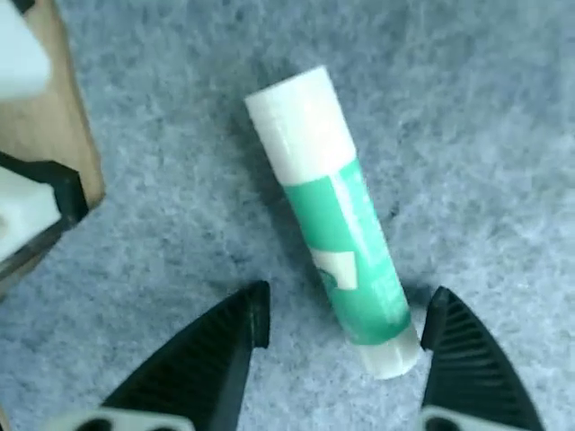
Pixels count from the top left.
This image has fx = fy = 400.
camera depth of the glue stick (cm):
10
the glue stick breadth (cm):
2
